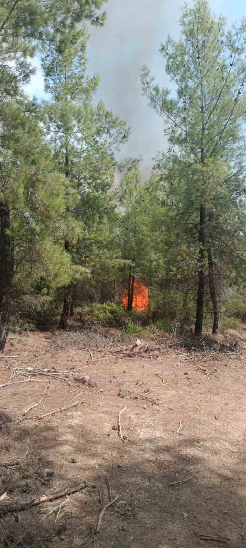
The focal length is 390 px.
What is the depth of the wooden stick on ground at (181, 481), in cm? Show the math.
Edges: (168, 485), (198, 472)
Actual size ≈ 29.8 cm
Size in pixels = √((198 - 168)² + (485 - 472)²) = 33 px
Depth = focal length × actual size / size in pixels = 390 × 29.8 / 33 = 352.2 cm
